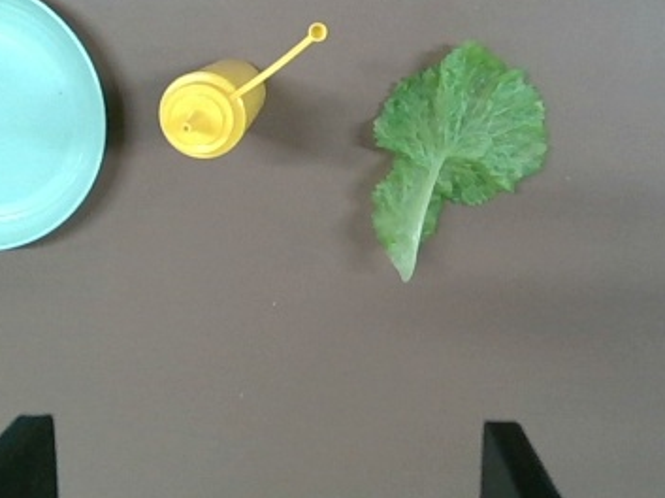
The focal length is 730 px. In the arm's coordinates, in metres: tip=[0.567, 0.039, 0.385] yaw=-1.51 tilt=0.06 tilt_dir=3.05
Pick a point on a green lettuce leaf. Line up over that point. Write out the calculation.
Green lettuce leaf: at (462, 121)
Where the gripper would land: (308, 158)
Offset right in the image ≈ 0.110 m
Offset up in the image ≈ 0.028 m
Image right, in the arm's axes = (cos(yaw), sin(yaw)) = (cos(-1.51), sin(-1.51)) = (0.061, -0.998)
Image up, in the arm's axes = (-sin(yaw), cos(yaw)) = (0.998, 0.061)
Move = offset right · image right + offset up · image up = 0.110 · (0.061, -0.998) + 0.028 · (0.998, 0.061) = (0.035, -0.108) m
Target = tip + move = (0.567, 0.039) + (0.035, -0.108) = (0.602, -0.069) m
Distance to move = √(0.035² + (-0.108)²) = 0.114 m
Lined up before the move (within 0.02 m)? 0.114 ≥ 0.02, so no
